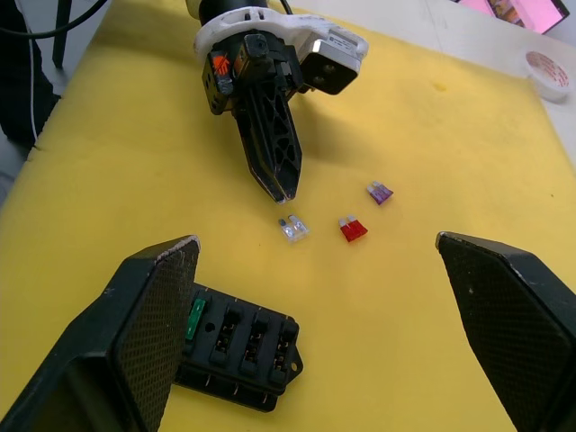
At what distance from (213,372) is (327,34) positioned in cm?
22.1

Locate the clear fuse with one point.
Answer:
(295,230)

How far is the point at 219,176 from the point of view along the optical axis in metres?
0.25

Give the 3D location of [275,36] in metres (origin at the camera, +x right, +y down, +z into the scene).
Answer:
(-0.008, -0.116, 0.233)

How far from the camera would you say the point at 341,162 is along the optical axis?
29.9 cm

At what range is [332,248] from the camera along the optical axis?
25.4 centimetres

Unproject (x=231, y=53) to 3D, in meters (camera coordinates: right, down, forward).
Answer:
(-0.035, -0.100, 0.221)

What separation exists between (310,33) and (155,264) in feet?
0.72

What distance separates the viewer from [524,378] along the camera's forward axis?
0.07m

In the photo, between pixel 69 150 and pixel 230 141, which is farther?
pixel 230 141

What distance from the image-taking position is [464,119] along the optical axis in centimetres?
39.9

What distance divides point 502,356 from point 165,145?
0.23 m

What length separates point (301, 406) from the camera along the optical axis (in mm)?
198

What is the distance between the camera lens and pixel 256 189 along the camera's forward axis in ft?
0.85

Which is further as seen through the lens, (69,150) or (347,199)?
(347,199)

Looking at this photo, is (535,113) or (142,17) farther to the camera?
(535,113)

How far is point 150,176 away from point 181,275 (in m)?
0.17

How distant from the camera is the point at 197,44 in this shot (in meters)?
0.23
